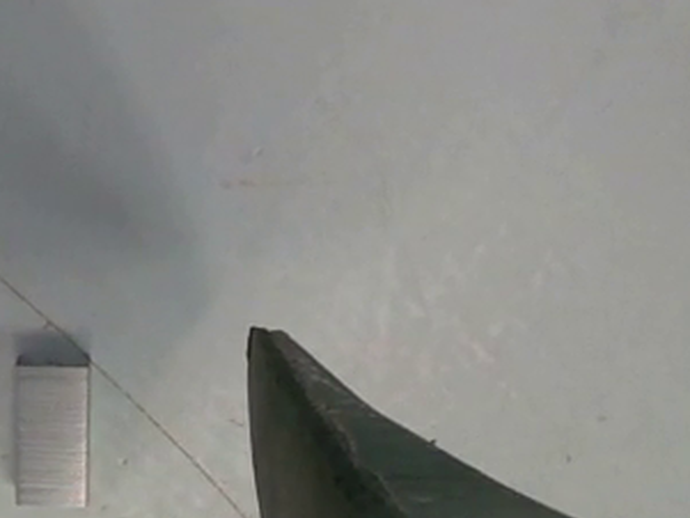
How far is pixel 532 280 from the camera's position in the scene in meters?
0.180

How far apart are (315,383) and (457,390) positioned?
0.069 m

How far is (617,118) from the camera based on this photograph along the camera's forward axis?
0.175 metres

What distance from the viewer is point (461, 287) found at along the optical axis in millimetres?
178

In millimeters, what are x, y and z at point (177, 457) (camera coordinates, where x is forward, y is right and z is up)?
(175, -30, -35)

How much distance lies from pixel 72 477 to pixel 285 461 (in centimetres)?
7.2

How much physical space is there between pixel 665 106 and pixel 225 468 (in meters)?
0.096

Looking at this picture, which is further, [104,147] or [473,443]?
[473,443]

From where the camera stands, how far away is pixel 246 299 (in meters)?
0.170

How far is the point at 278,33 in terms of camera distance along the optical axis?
159 millimetres

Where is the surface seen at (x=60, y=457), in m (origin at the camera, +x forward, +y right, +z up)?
(0.170, -0.050, -0.035)

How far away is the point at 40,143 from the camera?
0.508 feet

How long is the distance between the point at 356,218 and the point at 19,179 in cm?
5.7

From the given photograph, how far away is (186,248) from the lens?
0.542ft

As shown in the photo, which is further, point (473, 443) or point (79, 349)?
point (473, 443)

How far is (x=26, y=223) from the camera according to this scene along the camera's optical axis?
0.517 ft

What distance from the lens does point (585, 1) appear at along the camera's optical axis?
0.554ft

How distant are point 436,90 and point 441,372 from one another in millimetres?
49

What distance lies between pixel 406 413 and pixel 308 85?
6.1 cm

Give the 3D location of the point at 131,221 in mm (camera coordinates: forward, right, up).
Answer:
(162, -36, 6)
